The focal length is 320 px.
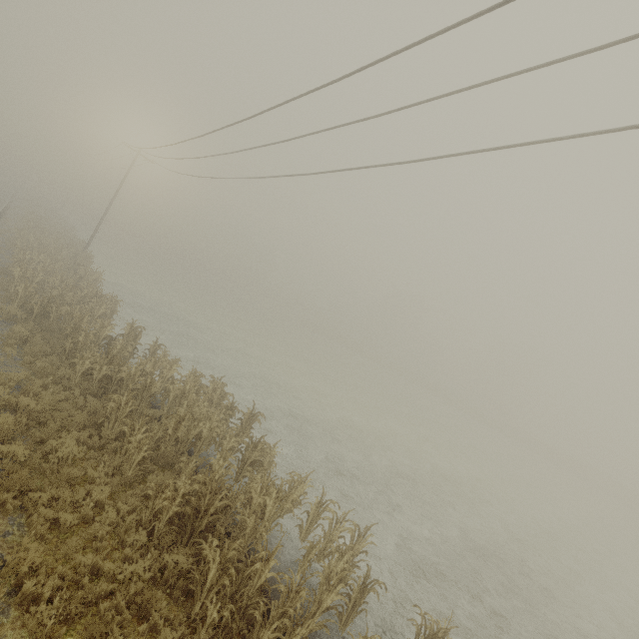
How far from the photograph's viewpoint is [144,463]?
31.1 ft

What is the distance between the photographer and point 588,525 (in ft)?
88.4

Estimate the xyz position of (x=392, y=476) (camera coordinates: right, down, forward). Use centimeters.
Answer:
(414, 887, 1802)

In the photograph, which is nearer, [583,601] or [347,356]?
[583,601]

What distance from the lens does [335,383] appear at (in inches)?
1361

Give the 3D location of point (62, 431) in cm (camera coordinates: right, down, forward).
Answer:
(-781, 341, 971)

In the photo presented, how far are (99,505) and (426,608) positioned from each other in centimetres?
1007

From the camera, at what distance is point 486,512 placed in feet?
63.4

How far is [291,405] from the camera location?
2139cm

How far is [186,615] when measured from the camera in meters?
6.44

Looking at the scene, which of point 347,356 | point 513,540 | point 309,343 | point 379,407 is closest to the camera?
point 513,540

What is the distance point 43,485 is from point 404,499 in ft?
48.1

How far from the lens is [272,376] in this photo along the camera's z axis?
1011 inches

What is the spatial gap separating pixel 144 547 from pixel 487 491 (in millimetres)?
23974

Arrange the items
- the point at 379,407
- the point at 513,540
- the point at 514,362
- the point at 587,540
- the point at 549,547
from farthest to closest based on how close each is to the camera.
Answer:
the point at 514,362
the point at 379,407
the point at 587,540
the point at 549,547
the point at 513,540

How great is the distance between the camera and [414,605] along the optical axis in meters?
7.57

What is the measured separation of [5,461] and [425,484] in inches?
752

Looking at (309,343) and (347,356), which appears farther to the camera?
(347,356)

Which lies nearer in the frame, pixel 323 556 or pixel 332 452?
pixel 323 556

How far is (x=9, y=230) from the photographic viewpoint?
98.0 ft

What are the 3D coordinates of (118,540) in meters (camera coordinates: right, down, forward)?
(-4.66, 5.13, 7.41)

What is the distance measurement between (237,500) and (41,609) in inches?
167

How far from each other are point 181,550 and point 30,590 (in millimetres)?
2523
